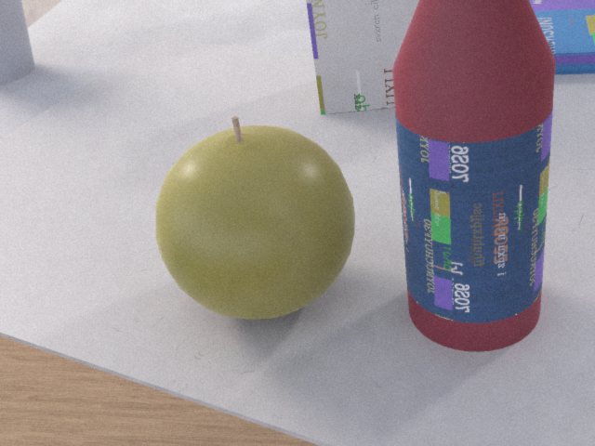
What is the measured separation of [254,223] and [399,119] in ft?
0.212

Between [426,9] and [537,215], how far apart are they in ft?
0.273

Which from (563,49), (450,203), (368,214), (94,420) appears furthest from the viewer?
(94,420)

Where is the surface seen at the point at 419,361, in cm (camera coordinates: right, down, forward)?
(4.7, 5.4, 29.1)

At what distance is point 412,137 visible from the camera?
25.3 cm

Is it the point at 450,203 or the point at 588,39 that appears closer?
the point at 450,203

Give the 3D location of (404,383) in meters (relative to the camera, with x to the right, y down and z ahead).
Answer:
(0.040, 0.060, 0.283)

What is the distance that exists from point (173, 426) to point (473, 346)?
1.208 m

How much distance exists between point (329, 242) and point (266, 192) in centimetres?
3.2

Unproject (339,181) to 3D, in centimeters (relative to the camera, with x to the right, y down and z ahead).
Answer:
(1.7, -1.7, 30.1)

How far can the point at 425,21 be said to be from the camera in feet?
0.776

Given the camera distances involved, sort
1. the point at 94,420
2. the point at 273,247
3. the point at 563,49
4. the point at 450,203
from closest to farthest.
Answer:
the point at 450,203
the point at 273,247
the point at 563,49
the point at 94,420

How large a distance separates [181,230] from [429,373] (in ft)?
0.355

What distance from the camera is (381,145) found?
43.6 centimetres

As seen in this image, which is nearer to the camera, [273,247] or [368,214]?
[273,247]

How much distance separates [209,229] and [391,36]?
0.721ft

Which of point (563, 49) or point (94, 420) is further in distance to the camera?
point (94, 420)

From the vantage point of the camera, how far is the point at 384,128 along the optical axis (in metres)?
0.452

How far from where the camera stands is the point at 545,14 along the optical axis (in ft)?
1.738

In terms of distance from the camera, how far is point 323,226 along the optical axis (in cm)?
28.6

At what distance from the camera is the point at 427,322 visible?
29.7 centimetres

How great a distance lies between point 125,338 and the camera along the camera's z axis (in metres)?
0.326

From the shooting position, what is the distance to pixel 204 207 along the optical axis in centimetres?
28.0
